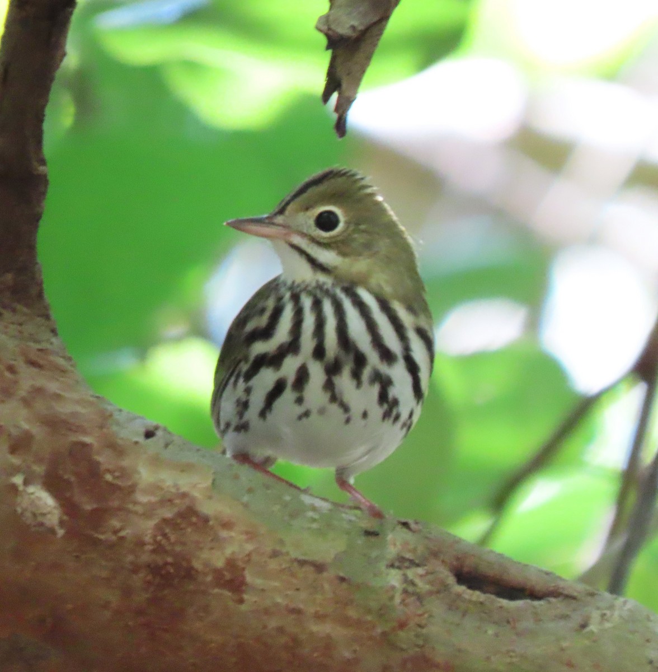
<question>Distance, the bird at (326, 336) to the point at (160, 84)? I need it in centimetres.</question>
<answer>That's roughly 7.1 cm.</answer>
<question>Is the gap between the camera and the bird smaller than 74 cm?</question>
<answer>Yes</answer>
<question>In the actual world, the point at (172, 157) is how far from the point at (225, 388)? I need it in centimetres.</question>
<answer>~6.1 cm</answer>
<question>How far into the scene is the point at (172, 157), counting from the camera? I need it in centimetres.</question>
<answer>Depth: 36.0 cm.</answer>
